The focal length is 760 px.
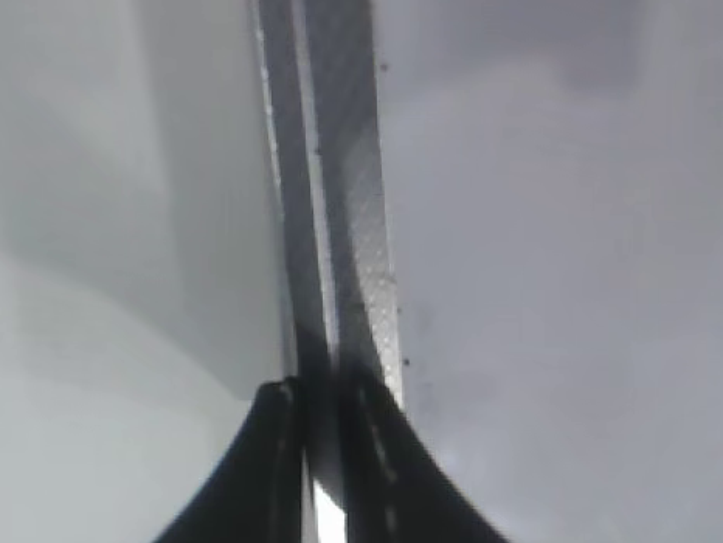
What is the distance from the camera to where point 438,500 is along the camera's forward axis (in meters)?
0.085

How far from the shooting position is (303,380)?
0.122 meters

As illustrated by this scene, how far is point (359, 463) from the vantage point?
9.2 centimetres

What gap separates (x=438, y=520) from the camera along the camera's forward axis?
81 mm

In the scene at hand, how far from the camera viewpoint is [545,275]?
12.6cm

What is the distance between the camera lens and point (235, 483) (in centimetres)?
8.7

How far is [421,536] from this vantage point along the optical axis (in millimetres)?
78

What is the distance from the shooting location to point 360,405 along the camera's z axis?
10.7 cm
